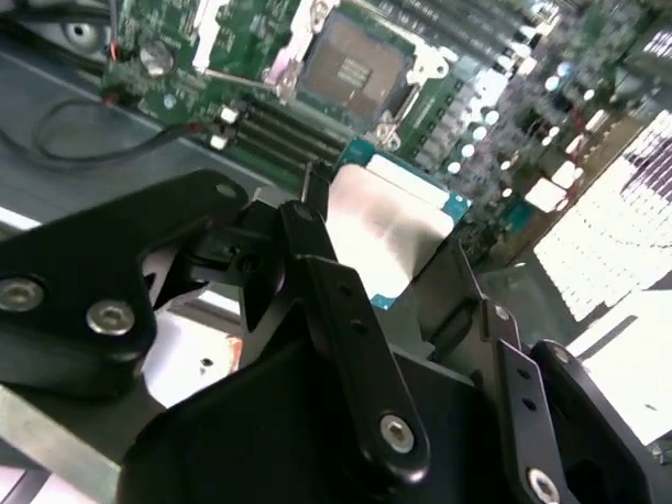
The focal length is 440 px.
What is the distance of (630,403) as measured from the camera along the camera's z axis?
1.688 feet

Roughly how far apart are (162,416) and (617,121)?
30.7cm

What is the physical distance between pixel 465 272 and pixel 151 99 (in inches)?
9.61

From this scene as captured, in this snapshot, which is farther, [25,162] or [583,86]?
[583,86]

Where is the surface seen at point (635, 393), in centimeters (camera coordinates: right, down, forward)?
(35.5, 16.8, 50.8)

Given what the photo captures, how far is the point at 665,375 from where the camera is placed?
18.98 inches

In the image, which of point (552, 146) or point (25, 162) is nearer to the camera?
point (25, 162)

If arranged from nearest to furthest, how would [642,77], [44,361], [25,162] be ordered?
[44,361]
[25,162]
[642,77]

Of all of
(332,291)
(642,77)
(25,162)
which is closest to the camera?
(332,291)

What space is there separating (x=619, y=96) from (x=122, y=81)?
31.7 cm

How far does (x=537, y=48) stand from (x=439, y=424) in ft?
0.861

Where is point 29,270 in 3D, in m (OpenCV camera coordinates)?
(-0.048, 0.003, 0.067)

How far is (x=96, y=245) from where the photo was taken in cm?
7.7

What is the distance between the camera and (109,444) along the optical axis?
0.200ft

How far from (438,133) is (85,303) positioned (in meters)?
0.266

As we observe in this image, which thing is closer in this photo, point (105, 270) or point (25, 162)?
point (105, 270)

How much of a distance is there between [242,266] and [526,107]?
0.248 meters

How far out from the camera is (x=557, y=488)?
0.232 ft

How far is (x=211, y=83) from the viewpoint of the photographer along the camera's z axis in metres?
0.280

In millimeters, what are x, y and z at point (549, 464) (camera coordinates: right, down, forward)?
(37, 37, 75)

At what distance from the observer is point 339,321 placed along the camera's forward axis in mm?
81

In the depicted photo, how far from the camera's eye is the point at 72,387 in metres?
0.063

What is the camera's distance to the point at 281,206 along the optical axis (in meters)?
0.119
